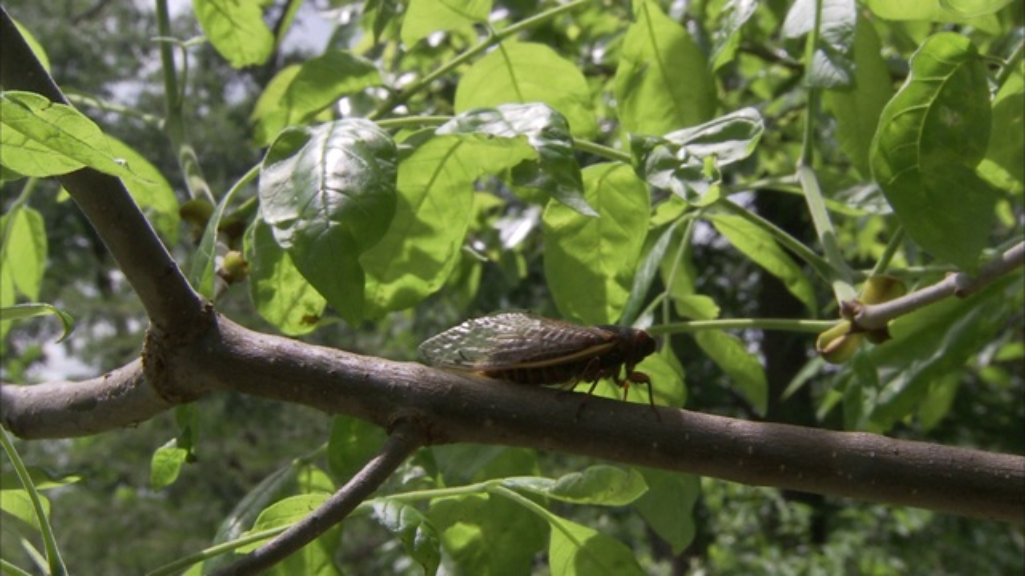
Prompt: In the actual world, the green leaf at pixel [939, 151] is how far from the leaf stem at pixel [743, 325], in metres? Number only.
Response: 0.058

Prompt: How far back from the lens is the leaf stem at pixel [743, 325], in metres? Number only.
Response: 0.357

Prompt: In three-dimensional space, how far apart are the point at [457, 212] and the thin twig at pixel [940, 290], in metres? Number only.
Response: 0.086

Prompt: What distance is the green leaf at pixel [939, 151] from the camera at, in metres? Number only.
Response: 0.316

